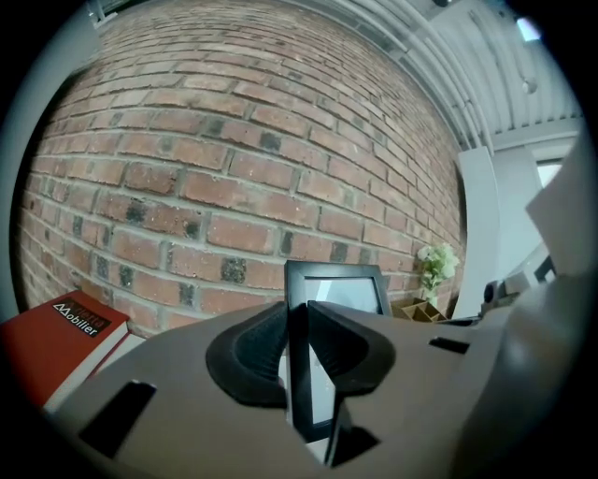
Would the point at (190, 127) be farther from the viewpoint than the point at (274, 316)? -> yes
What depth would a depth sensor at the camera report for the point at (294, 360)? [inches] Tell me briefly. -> The depth of the point at (294, 360) is 3.7 in.
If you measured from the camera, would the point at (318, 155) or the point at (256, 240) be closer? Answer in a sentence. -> Of the point at (318, 155) and the point at (256, 240), the camera is closer to the point at (256, 240).
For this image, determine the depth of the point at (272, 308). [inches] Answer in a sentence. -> The image puts the point at (272, 308) at a depth of 3.5 in.
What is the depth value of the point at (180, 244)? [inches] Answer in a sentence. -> By my estimate, the point at (180, 244) is 7.0 in from the camera.
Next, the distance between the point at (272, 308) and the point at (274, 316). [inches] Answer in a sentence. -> The estimated distance from the point at (274, 316) to the point at (272, 308) is 0.3 in.
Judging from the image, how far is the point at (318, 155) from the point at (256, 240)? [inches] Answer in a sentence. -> Going straight from the point at (318, 155) to the point at (256, 240) covers 8.0 in.
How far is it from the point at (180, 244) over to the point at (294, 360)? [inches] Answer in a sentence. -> The vector from the point at (180, 244) to the point at (294, 360) has a length of 8.4 in.
